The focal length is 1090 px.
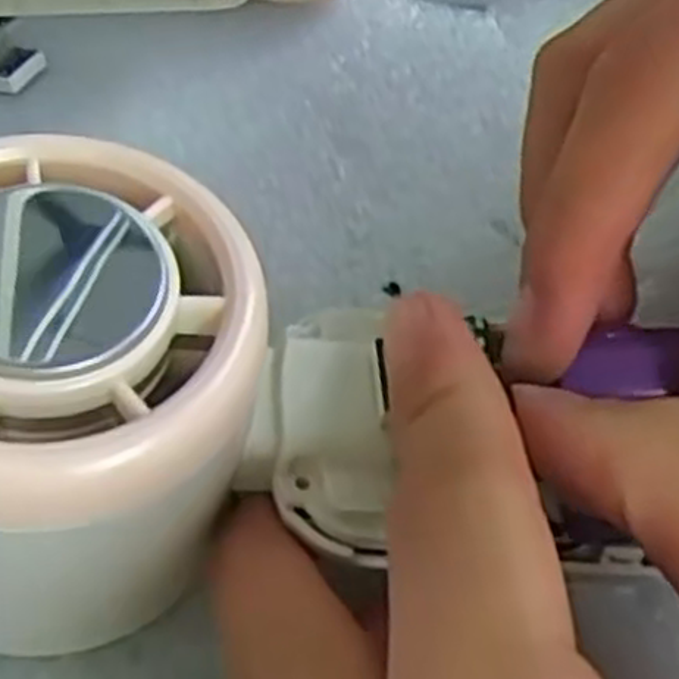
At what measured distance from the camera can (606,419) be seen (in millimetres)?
132

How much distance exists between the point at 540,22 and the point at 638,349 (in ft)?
0.403

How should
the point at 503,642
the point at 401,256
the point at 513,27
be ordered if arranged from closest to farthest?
the point at 503,642 < the point at 401,256 < the point at 513,27

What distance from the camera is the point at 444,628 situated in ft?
0.348

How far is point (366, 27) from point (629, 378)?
0.397ft

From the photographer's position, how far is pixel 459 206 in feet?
0.725

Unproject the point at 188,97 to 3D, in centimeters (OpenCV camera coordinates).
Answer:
(-3.3, -5.4, 23.6)

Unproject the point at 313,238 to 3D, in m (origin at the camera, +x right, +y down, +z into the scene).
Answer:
(-0.005, -0.020, 0.215)

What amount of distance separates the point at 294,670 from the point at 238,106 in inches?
5.49

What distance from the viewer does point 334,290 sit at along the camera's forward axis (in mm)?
208

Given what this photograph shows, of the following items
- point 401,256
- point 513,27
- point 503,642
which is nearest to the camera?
point 503,642

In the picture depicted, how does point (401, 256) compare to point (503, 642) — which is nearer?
point (503, 642)

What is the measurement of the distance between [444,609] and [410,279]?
109 mm

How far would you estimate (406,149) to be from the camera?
0.231 metres

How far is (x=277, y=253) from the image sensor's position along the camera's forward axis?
212mm

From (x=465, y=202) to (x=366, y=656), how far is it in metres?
0.113

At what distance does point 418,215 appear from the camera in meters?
0.219

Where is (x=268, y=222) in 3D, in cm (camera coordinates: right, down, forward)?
(-1.4, -2.4, 21.7)

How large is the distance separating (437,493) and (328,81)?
0.141m

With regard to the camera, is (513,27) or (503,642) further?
(513,27)

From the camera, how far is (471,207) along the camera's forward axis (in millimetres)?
221

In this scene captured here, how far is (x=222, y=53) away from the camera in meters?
0.245
